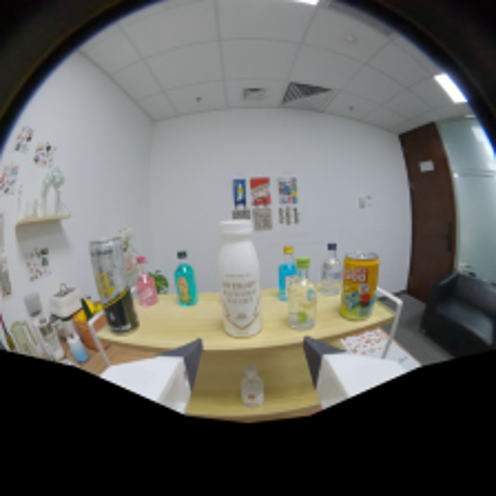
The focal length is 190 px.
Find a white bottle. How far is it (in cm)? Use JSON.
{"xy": [238, 260], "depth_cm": 22.1}
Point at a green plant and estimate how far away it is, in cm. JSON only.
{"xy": [160, 282], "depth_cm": 140.9}
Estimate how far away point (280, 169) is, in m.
1.971
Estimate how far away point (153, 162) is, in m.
1.898
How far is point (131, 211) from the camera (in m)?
1.560
